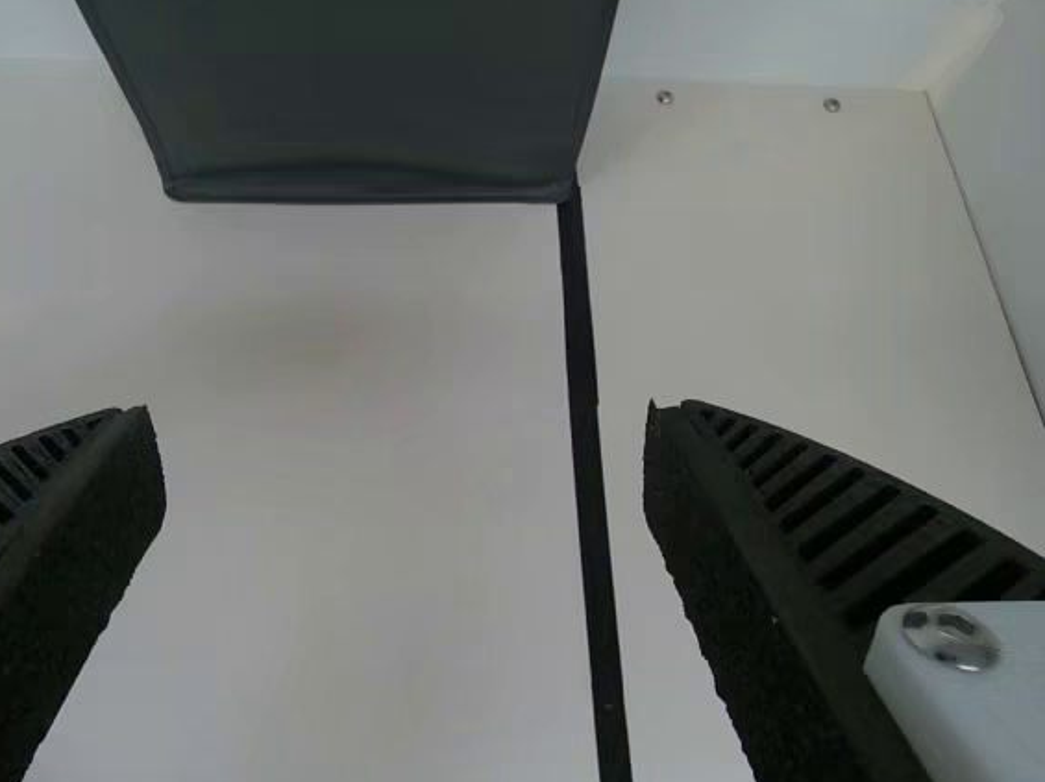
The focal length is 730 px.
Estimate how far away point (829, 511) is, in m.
0.083
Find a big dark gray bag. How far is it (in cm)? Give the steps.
Pixel: (344, 69)
Edges: (113, 68), (600, 68)
Span in pixels = 600 − 113 = 487 px
Physical span ≈ 28.6 cm
Depth = focal length × physical span / span in pixels = 730 × 28.6 / 487 = 42.9 cm
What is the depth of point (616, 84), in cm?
59.5
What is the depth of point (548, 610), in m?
0.417
